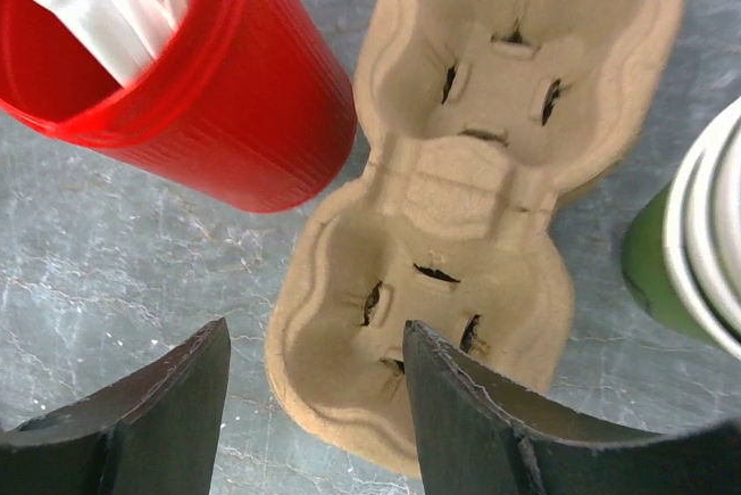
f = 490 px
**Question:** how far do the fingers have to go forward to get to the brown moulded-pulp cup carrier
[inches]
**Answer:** ~4.7 inches

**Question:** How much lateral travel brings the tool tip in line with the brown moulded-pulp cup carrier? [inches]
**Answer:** right 3.3 inches

